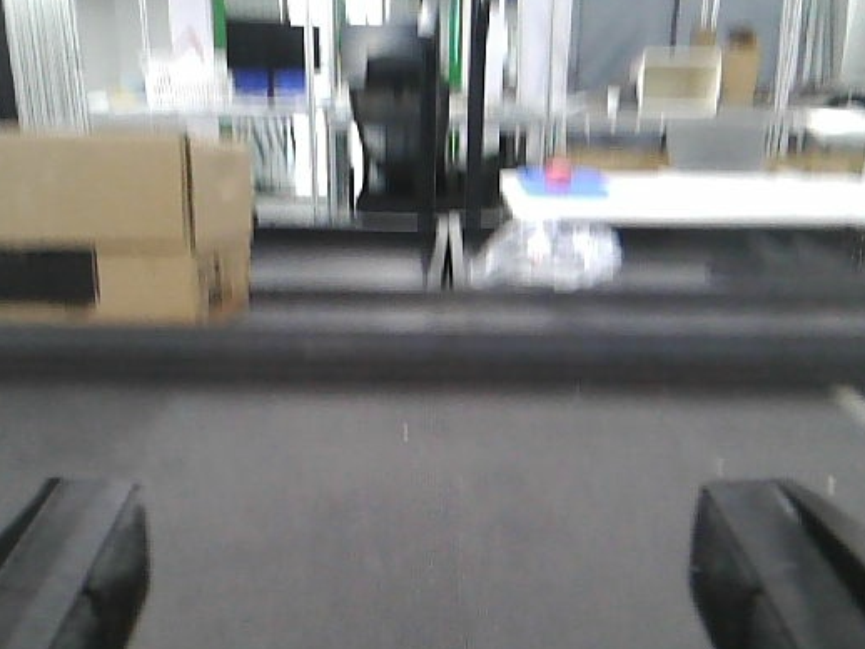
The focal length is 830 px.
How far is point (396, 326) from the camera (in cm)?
99.0
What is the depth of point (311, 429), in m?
0.876
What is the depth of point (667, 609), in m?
0.605
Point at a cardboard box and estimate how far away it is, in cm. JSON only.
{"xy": [152, 192], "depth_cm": 95.7}
